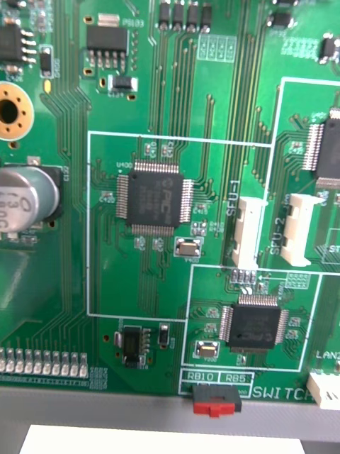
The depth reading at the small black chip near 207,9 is 0.04m.
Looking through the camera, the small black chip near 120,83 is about 0.05m away.
